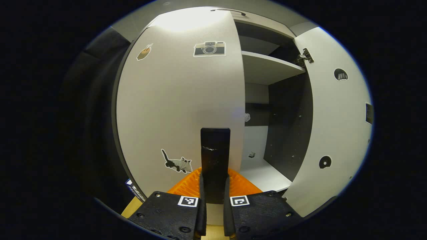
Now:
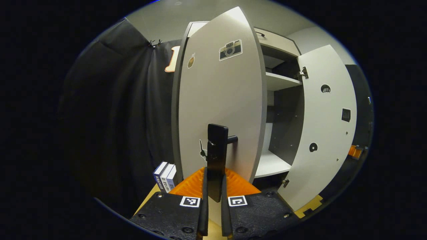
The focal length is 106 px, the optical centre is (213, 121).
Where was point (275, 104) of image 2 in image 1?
[270, 102]
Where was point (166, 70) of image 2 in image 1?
hidden
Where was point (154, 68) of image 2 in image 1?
hidden
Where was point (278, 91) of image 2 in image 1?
[273, 85]
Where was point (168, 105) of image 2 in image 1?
hidden
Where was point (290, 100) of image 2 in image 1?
[290, 95]
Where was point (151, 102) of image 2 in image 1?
hidden
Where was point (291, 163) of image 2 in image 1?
[292, 179]
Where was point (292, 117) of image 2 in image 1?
[295, 118]
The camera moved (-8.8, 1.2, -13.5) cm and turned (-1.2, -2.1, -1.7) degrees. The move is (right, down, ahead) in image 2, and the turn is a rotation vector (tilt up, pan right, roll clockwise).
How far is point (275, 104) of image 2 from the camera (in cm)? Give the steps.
In image 1: (270, 102)
Lens distortion: too large to triangulate
Estimated depth: about 58.7 cm
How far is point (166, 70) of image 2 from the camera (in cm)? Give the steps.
In image 1: hidden, so can't triangulate
Estimated depth: about 68.2 cm
